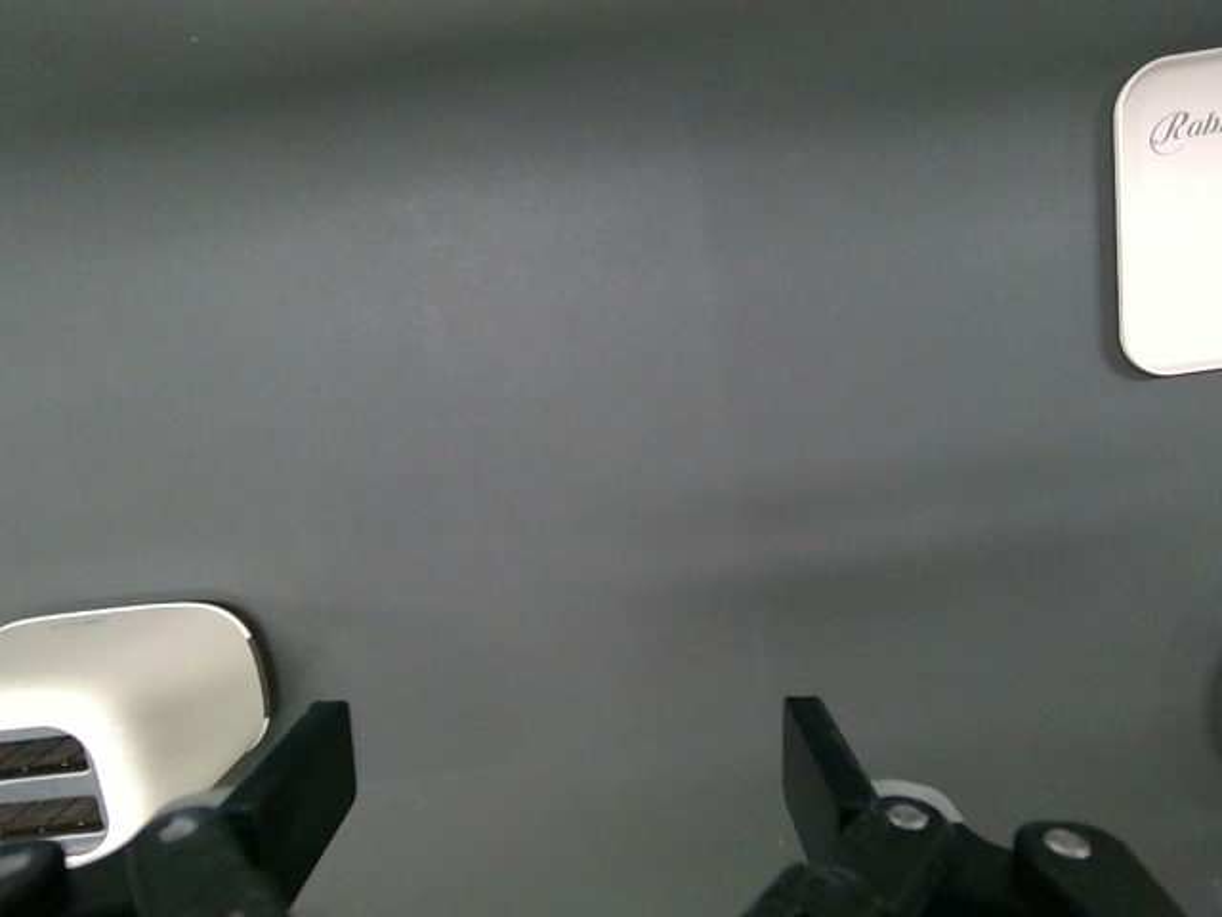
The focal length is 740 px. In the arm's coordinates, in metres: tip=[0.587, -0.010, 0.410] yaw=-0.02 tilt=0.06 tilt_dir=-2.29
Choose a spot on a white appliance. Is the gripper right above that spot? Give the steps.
White appliance: at (134, 677)
Going straight down, the gripper lands at: (625, 474)
Gap right in the picture ≈ -0.315 m
Gap up in the picture ≈ -0.109 m
Picture right, in the arm's axes = (cos(yaw), sin(yaw)) = (cos(-0.02), sin(-0.02)) = (1.000, -0.020)
Picture up, in the arm's axes = (-sin(yaw), cos(yaw)) = (0.020, 1.000)
Move = gap right · picture right + gap up · picture up = -0.315 · (1.000, -0.020) + (-0.109) · (0.020, 1.000) = (-0.317, -0.103) m
Target = tip + move = (0.587, -0.010) + (-0.317, -0.103) = (0.270, -0.113) m
Length of the move = √((-0.317)² + (-0.103)²) = 0.333 m
Lined up (within 0.02 m)? 0.333 ≥ 0.02, so no
